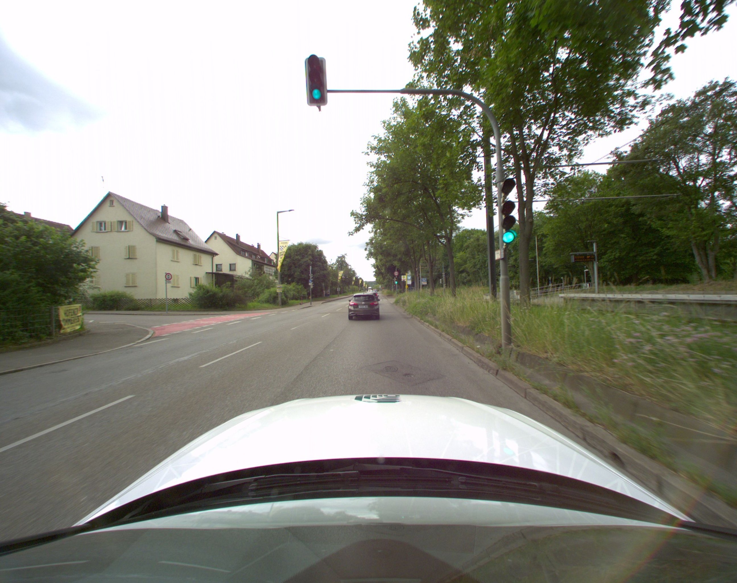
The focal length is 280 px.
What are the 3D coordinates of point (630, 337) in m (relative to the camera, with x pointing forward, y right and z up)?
(3.16, 2.94, -0.54)

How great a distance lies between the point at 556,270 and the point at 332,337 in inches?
1451

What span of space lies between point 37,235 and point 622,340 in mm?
16620

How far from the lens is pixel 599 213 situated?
24255 mm

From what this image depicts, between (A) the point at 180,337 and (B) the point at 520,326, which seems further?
(A) the point at 180,337

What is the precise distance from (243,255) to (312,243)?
13.5 m

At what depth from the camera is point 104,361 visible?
7.17 m

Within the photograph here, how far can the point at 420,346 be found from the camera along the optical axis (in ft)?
25.0

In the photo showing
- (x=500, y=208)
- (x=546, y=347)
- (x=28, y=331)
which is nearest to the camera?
(x=546, y=347)

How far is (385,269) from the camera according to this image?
5466 cm

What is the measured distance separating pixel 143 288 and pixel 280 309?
13806 mm

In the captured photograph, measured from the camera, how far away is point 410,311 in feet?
59.3

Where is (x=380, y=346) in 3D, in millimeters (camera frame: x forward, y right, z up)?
(7730, 183, -1561)

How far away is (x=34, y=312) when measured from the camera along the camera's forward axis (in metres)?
9.49

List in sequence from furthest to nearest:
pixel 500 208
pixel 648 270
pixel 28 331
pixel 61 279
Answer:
pixel 648 270, pixel 61 279, pixel 28 331, pixel 500 208

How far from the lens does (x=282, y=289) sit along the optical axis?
31.9 metres

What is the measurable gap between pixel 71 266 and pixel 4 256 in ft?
5.20

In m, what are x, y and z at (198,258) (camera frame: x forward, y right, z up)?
(35.45, -22.55, 4.03)

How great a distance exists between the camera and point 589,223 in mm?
22639

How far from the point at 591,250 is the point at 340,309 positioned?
920 inches

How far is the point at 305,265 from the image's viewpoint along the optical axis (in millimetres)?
45451

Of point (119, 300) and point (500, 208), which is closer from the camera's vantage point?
point (500, 208)

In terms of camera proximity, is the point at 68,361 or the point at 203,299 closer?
the point at 68,361
